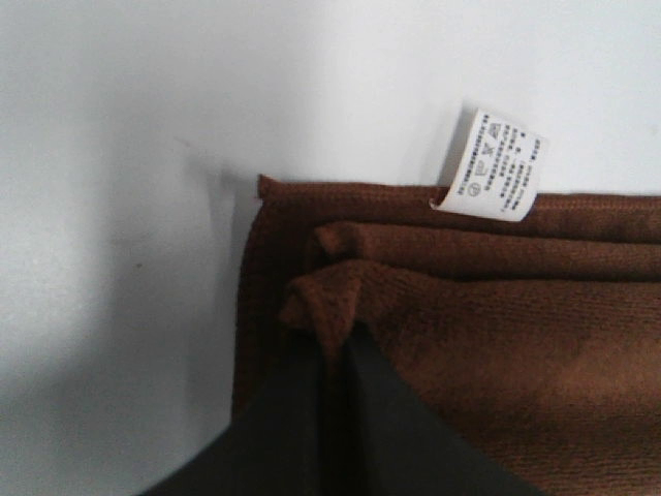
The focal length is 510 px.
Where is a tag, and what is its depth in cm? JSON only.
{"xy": [490, 166], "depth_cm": 13.7}
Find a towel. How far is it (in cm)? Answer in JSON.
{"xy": [497, 310], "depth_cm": 12.9}
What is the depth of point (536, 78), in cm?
15.3
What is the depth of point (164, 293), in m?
0.12
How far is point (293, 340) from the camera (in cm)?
10.6
